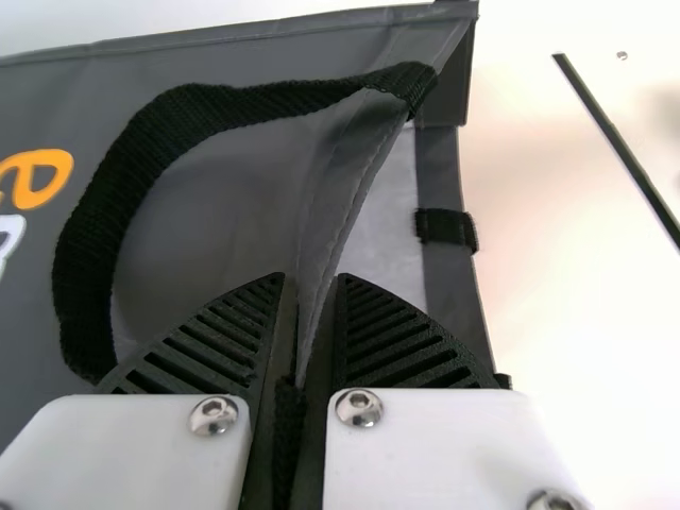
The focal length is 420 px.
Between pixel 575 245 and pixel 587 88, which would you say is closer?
pixel 575 245

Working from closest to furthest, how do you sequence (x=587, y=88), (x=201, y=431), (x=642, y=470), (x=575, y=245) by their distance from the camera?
(x=201, y=431) → (x=642, y=470) → (x=575, y=245) → (x=587, y=88)

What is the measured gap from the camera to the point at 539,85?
0.48 m

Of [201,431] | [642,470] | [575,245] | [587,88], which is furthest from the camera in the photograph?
[587,88]

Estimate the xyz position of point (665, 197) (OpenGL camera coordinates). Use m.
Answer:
(0.347, 0.055, -0.437)

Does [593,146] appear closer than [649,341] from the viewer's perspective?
No

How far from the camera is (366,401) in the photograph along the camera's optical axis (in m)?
0.07

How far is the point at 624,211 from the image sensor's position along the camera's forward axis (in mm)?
423

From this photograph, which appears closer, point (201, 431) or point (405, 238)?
point (201, 431)

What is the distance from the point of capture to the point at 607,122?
46.8cm

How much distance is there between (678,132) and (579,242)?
0.702 ft

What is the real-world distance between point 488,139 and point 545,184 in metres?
0.07

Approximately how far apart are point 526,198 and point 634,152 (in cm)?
15.5

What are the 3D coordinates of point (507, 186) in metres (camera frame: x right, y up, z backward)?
(0.170, 0.063, -0.421)

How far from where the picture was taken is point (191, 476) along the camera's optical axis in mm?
61

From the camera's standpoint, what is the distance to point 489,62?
47.8 cm

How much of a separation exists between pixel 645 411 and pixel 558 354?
0.08m

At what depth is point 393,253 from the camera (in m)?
0.38

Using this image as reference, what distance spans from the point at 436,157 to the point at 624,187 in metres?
0.21

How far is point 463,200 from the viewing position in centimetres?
40.9

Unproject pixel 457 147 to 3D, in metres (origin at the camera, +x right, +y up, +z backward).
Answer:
(0.121, 0.104, -0.426)

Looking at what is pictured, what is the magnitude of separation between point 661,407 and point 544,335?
11.2 centimetres

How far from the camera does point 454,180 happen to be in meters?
0.41
